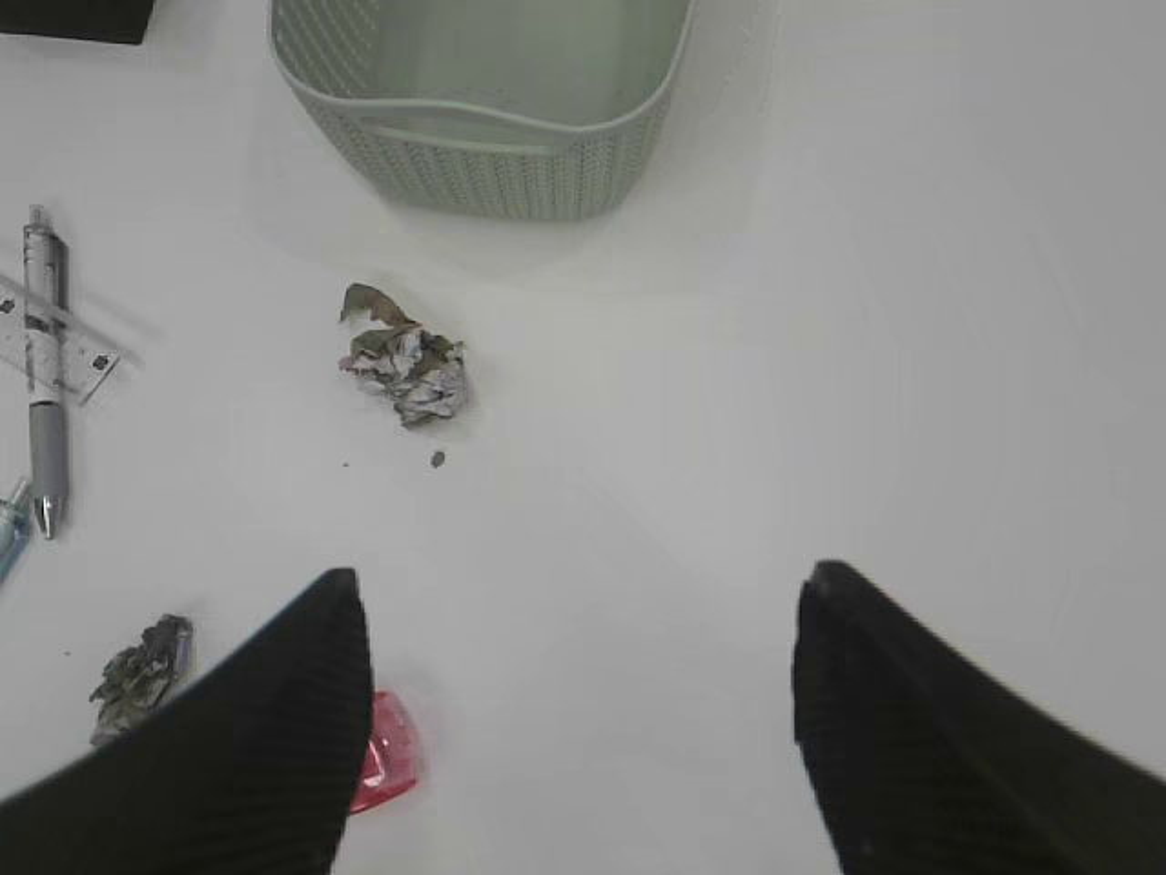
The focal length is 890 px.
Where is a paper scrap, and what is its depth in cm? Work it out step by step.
Position in the image: (405, 365)
Edges: (354, 333), (463, 404)
Apparent size = √((463 - 354)² + (404 - 333)²) = 130 px
Physical size ≈ 5.2 cm
Distance from the camera = focal length · physical size / apparent size = 890 · 5.2 / 130 = 35.6 cm
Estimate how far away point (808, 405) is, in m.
0.372
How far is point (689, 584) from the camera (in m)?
0.351
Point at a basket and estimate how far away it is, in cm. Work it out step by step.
Position in the image: (483, 154)
Edges: (306, 111), (665, 111)
Apparent size = 665 - 306 = 359 px
Physical size ≈ 12.9 cm
Distance from the camera = focal length · physical size / apparent size = 890 · 12.9 / 359 = 32.0 cm
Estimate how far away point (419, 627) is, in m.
0.347
